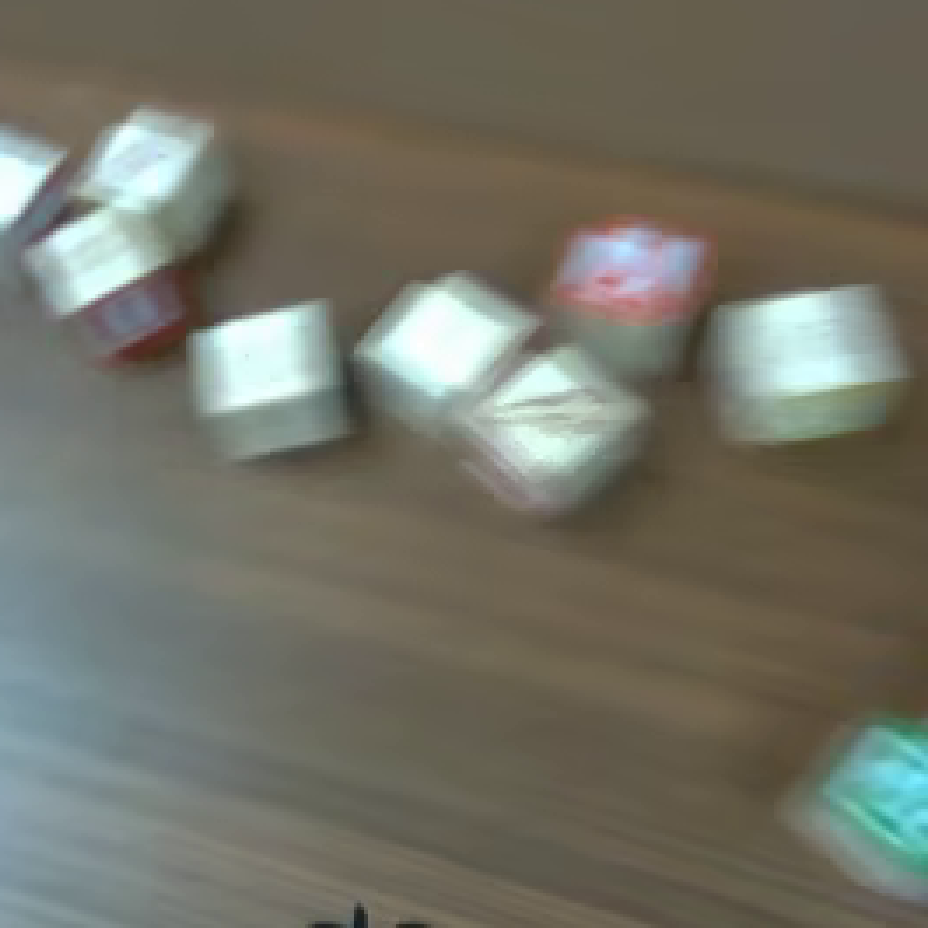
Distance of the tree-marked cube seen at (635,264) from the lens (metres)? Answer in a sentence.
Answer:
The distance between the lens and the tree-marked cube seen at (635,264) is 0.298 m.
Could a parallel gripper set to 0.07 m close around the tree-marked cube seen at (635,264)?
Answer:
Yep
